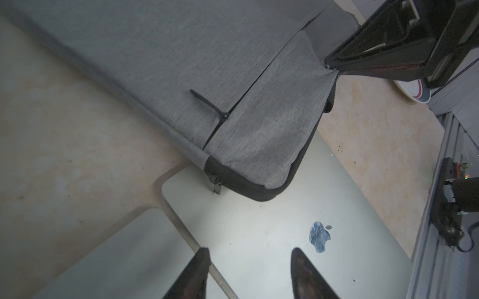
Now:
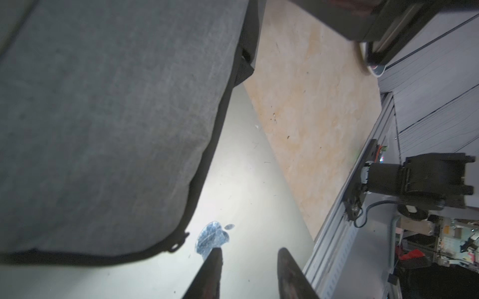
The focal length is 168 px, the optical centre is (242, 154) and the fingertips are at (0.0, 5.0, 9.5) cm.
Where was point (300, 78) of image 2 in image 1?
[353, 119]
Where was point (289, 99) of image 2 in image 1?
[348, 134]
